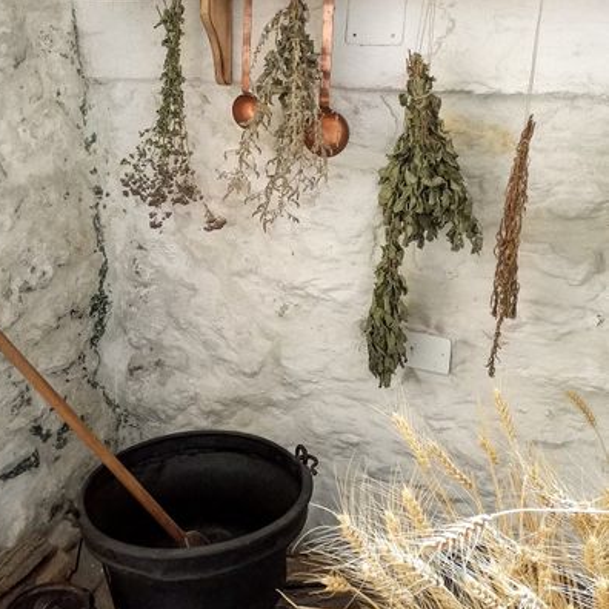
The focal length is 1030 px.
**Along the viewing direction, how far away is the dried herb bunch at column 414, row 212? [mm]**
1464 millimeters.

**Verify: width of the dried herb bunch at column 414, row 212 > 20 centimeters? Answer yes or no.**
No.

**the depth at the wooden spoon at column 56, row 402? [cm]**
159.8 centimeters.

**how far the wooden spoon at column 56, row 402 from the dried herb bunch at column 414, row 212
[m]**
0.618 meters.

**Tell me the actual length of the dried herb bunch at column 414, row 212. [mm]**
468 millimeters.

